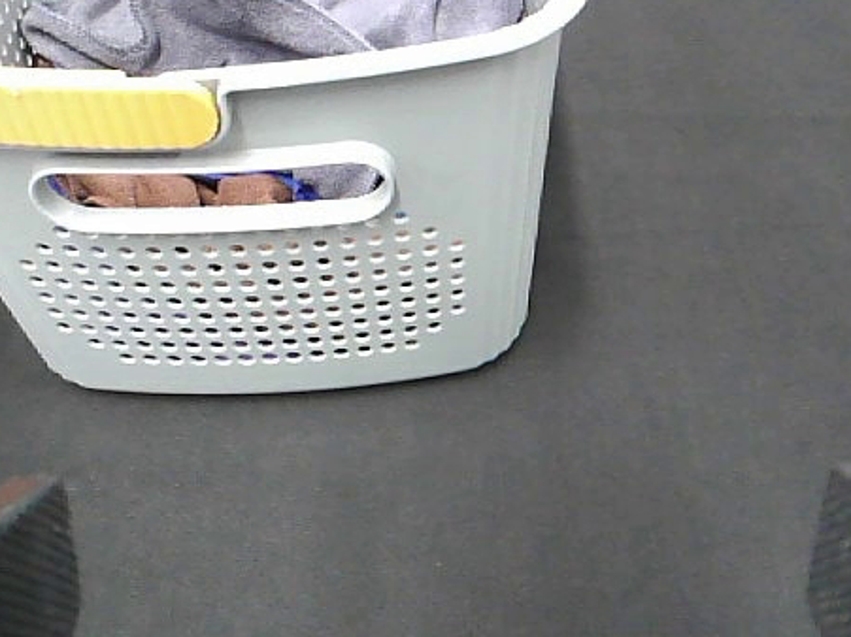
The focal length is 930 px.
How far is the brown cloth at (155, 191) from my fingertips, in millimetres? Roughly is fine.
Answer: 354
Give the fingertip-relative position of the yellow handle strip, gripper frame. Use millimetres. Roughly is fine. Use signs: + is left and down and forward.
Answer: [119, -25, 179]
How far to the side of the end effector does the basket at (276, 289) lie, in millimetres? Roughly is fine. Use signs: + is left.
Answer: 61
